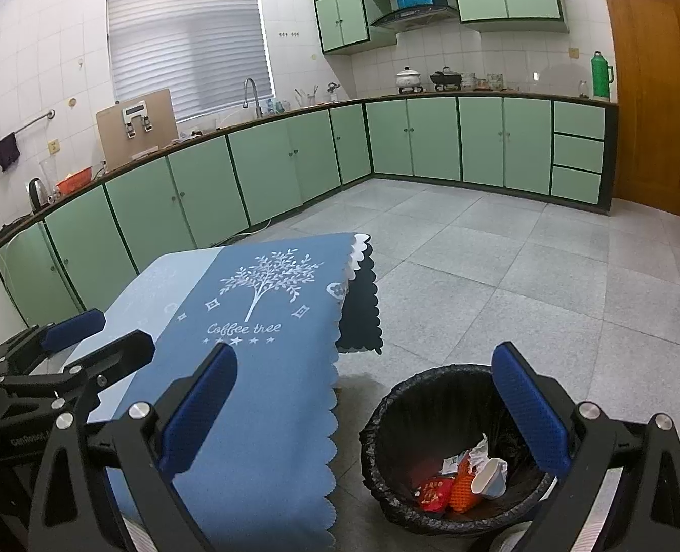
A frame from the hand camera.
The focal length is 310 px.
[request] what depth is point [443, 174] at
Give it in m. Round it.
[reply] about 2.32m
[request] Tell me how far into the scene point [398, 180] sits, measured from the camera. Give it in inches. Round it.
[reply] about 106in
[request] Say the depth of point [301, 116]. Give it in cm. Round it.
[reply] about 213cm
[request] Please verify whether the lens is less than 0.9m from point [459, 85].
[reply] no
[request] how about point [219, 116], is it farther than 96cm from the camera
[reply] yes
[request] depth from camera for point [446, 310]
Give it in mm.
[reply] about 1154mm
